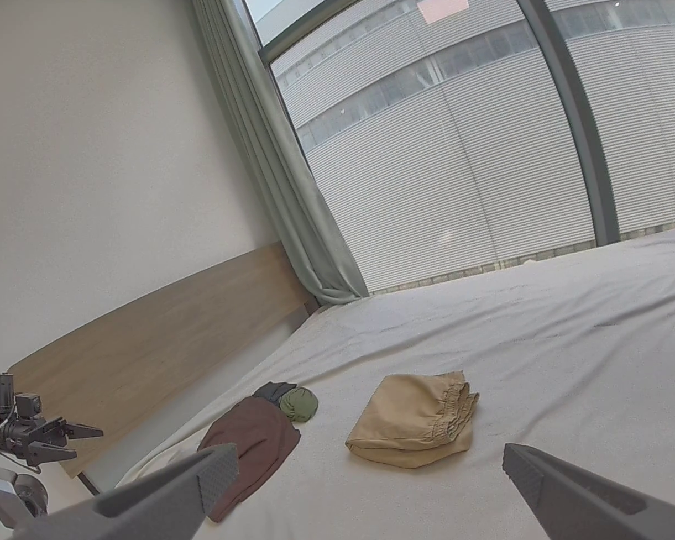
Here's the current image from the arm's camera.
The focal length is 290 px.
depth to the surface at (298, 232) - 163 centimeters
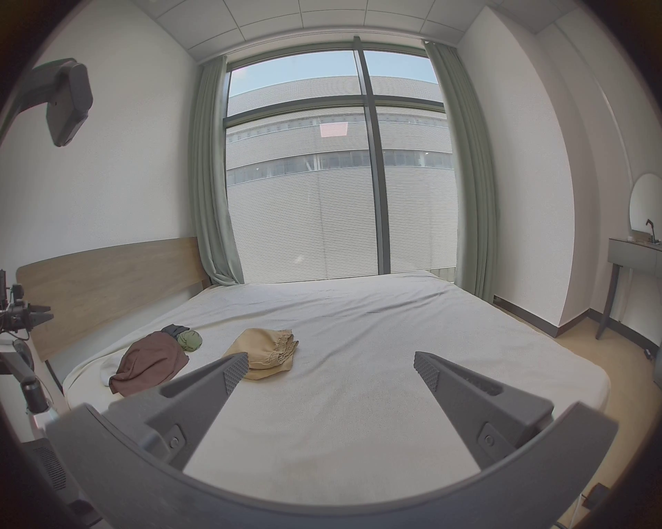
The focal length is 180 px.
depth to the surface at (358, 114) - 138 centimeters
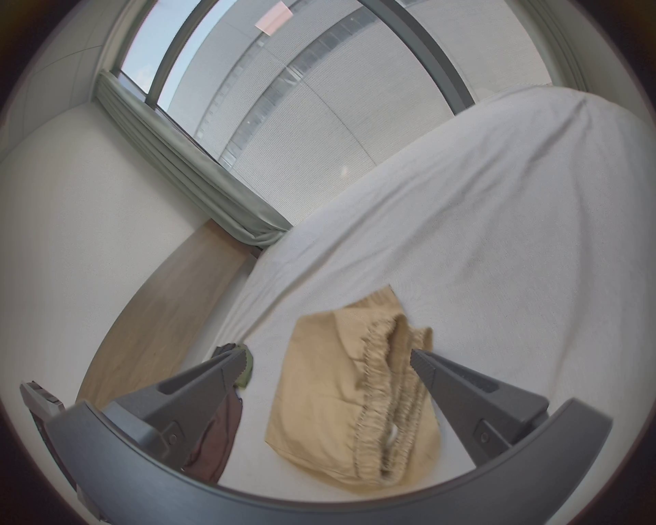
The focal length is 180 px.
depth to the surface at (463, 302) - 18 centimeters
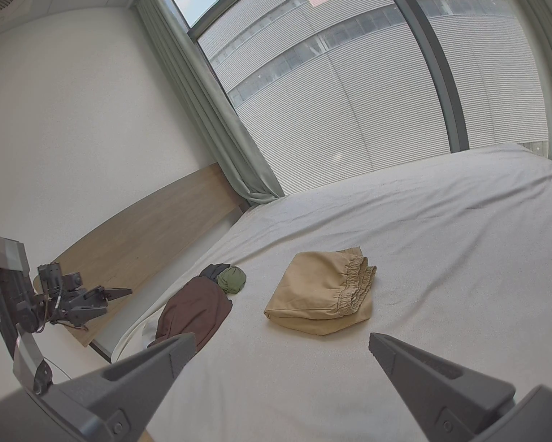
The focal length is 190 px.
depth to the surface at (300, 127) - 128 centimeters
